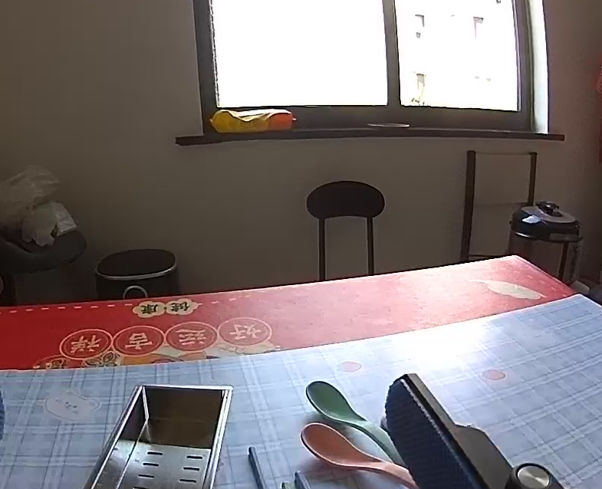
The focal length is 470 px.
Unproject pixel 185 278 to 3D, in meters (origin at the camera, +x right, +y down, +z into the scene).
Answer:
(-0.362, 0.109, 1.461)

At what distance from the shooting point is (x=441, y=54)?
1689mm

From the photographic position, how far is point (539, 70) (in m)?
1.741

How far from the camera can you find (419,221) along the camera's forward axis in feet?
5.452

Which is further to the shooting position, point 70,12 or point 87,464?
point 70,12

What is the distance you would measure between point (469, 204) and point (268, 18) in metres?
0.975

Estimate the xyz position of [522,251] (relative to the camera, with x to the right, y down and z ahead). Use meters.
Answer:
(0.762, 0.021, 1.484)

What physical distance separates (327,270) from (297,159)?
1.220 feet

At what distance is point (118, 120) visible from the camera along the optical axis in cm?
128.7

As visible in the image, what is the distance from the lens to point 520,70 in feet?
5.865

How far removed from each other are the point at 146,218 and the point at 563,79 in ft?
5.797

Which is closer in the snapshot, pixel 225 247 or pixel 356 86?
pixel 225 247

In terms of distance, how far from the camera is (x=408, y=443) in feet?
0.328

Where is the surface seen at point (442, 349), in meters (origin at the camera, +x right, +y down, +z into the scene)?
(0.190, 0.134, 0.591)

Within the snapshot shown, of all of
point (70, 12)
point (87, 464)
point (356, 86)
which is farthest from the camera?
point (356, 86)

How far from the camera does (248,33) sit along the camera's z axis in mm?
1461

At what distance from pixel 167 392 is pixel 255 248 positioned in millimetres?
1078

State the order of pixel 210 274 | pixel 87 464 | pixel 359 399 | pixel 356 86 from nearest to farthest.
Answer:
pixel 87 464 < pixel 359 399 < pixel 210 274 < pixel 356 86

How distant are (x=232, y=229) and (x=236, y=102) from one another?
0.428 meters

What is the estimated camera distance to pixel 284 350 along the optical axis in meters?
0.591

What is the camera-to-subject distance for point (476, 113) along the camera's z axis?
1.758 metres

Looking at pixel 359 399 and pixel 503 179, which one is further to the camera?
pixel 503 179

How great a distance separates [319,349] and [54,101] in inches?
43.88
